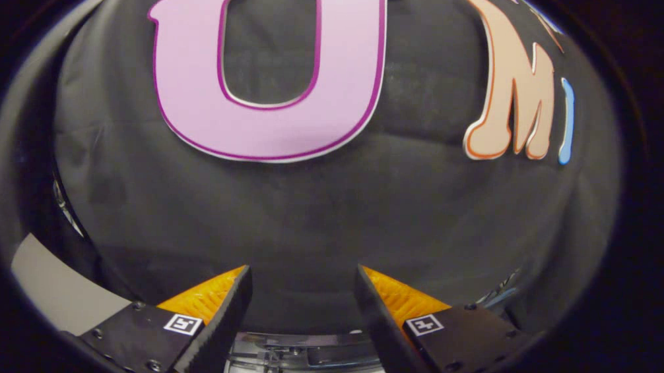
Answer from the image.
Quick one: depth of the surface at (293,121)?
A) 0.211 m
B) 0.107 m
A)
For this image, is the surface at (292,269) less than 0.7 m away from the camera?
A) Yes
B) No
A)
